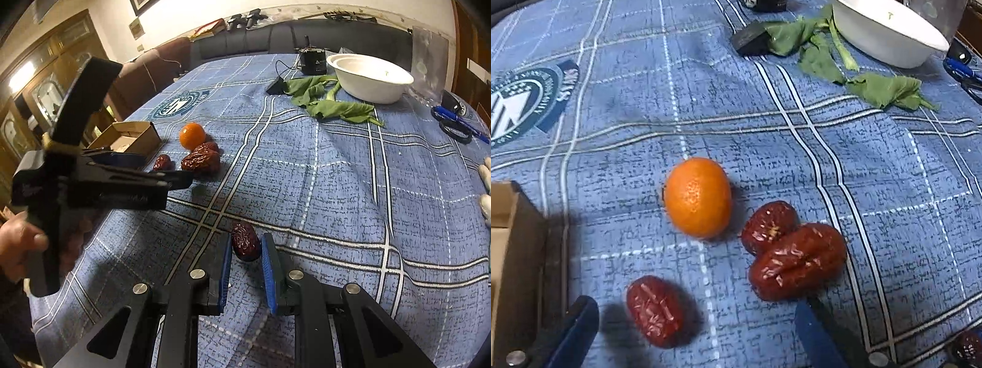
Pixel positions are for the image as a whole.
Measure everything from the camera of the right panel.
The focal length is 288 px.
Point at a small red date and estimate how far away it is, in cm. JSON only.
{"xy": [769, 221], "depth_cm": 11.9}
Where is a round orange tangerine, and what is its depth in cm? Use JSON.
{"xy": [698, 197], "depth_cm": 11.2}
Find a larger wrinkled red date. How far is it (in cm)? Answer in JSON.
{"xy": [798, 262], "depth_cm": 10.5}
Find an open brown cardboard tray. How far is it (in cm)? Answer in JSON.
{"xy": [523, 235], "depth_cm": 11.2}
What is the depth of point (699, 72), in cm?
19.2
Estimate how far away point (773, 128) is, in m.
0.164
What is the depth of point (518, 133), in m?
0.179
